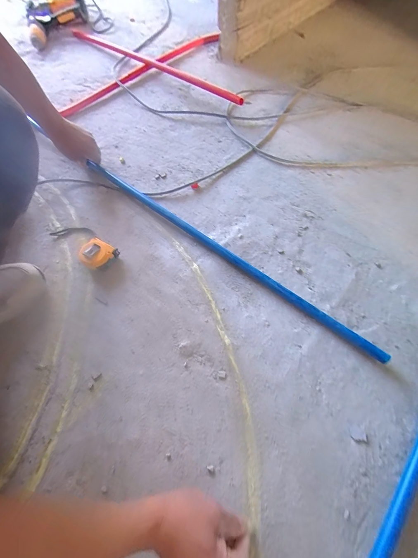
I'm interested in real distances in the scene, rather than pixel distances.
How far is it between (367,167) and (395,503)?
726 mm

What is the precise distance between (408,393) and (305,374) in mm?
175

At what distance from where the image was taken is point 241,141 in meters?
0.713

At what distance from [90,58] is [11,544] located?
1385mm

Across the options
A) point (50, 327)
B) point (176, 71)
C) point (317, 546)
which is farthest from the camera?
point (176, 71)

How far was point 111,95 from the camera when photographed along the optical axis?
0.854 meters

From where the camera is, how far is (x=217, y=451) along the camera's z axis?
37.7 centimetres

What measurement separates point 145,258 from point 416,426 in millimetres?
581

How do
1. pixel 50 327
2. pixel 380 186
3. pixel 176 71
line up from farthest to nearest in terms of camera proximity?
pixel 176 71
pixel 380 186
pixel 50 327

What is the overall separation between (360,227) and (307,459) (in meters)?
0.496

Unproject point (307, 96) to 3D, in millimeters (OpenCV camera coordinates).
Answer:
(345, -640, 828)

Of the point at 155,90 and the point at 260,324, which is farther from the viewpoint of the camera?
the point at 155,90

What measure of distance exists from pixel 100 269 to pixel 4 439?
32.5 centimetres

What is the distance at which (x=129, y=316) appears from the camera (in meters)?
0.473

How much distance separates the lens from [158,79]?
86.9 centimetres

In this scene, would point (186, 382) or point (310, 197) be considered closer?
point (186, 382)

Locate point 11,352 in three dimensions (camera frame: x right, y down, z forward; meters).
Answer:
(-0.374, 0.139, 0.448)

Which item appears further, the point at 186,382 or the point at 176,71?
the point at 176,71

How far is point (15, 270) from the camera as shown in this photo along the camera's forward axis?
0.468m

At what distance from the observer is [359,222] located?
1.875 ft

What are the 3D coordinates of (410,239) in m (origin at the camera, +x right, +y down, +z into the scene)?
(0.460, -0.090, 0.541)

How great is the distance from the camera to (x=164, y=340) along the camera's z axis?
45.2 centimetres

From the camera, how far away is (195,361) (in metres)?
0.433
